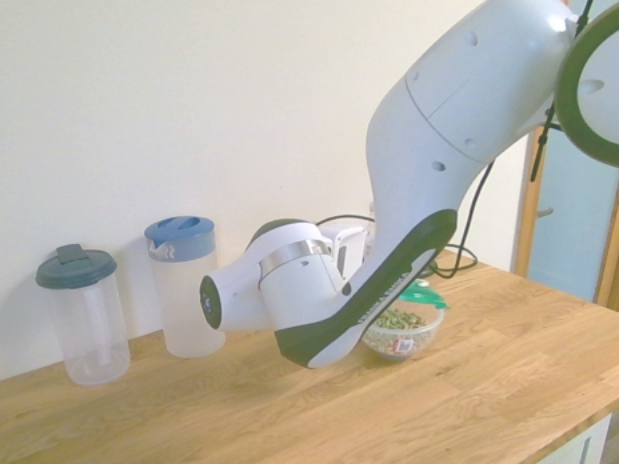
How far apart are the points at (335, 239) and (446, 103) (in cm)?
33.5
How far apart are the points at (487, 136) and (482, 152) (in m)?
0.017
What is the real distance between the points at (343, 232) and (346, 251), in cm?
3.4
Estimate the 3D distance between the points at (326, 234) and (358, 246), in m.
0.061
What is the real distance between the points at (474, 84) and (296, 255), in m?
0.265
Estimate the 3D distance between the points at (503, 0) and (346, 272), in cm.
44.2
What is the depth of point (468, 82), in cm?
40.1
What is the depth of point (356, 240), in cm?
77.4
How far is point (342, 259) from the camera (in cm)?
76.7
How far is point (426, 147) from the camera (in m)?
0.438
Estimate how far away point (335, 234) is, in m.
0.738
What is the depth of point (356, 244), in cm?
77.6
